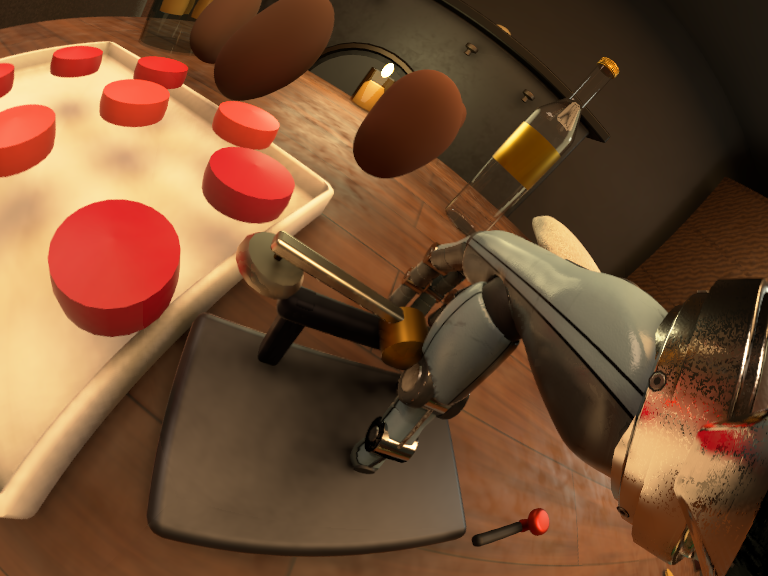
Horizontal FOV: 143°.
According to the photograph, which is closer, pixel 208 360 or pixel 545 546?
pixel 208 360

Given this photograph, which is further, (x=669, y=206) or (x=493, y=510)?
(x=669, y=206)

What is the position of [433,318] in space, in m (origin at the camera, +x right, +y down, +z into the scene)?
(0.040, 0.025, 0.247)

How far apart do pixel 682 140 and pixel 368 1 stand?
2196 mm

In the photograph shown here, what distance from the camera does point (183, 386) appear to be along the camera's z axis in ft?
0.380

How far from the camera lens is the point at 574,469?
296 mm

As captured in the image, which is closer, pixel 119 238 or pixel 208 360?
pixel 119 238

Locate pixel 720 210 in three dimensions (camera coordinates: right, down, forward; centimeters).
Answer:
(216.6, -49.9, 106.9)

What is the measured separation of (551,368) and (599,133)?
133.4 cm

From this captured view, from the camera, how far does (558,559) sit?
0.184 metres

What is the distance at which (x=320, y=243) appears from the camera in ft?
0.950

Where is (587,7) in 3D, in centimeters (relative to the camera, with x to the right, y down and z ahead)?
(124.7, -171.9, 101.1)

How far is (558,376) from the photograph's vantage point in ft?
0.198

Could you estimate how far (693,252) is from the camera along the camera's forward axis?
3.986 feet

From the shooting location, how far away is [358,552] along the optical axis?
11.0 centimetres

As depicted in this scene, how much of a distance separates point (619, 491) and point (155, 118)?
292 mm

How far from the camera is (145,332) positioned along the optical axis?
0.110 m

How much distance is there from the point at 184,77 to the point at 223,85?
45 millimetres

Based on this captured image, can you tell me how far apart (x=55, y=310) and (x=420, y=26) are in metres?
1.331

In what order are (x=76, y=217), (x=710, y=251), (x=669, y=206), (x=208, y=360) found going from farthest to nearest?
(x=669, y=206) → (x=710, y=251) → (x=208, y=360) → (x=76, y=217)

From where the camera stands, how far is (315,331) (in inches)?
8.63

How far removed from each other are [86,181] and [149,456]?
0.207 meters

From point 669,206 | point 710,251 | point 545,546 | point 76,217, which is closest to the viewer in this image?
point 76,217
